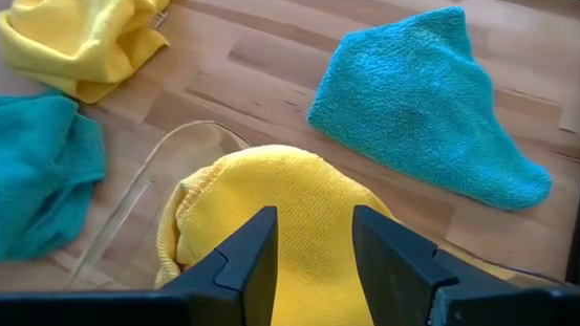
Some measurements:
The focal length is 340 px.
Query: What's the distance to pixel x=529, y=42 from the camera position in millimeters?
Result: 321
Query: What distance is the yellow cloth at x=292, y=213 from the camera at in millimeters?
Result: 173
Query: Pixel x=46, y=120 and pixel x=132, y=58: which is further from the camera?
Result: pixel x=132, y=58
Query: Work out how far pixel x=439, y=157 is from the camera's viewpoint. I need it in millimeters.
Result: 268
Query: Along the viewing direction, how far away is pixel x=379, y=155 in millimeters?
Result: 285
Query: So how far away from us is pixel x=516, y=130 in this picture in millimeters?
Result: 296
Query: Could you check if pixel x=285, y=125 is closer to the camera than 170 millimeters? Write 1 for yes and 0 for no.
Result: 0
